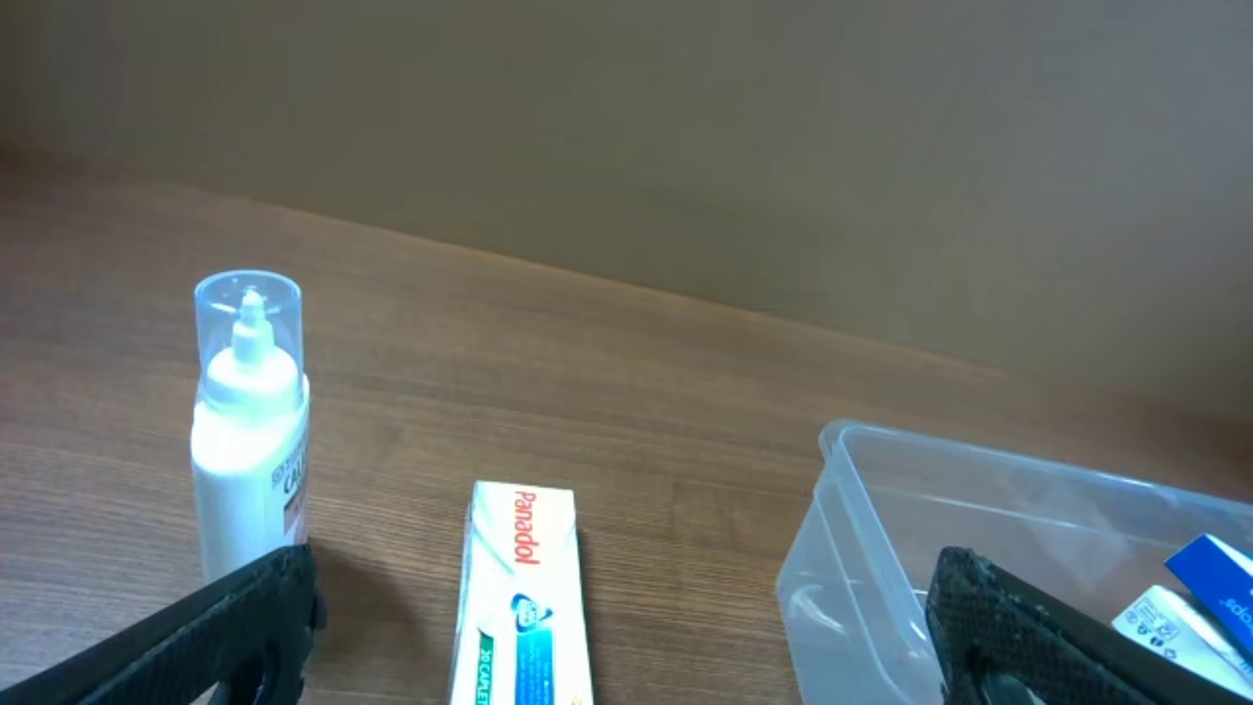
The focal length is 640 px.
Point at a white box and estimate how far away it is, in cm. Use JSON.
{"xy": [519, 653], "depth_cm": 23.7}
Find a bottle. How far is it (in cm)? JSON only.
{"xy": [249, 420], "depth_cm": 19.8}
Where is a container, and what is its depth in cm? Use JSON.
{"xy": [1077, 527], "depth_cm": 32.8}
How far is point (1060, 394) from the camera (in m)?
0.671
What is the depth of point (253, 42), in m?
0.503
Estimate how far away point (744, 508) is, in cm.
38.5
